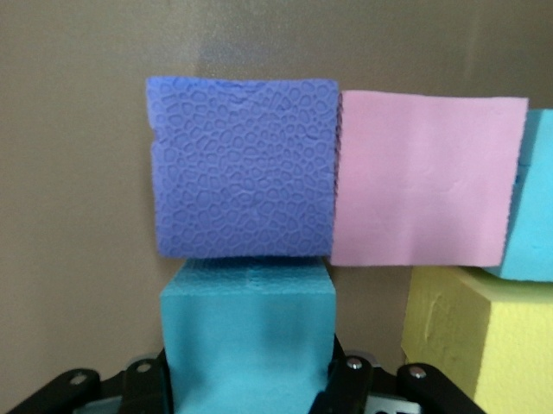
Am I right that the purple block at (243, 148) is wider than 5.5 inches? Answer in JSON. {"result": false}
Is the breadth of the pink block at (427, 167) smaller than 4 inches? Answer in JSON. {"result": true}
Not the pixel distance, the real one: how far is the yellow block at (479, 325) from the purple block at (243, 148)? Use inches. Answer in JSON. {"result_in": 4.3}
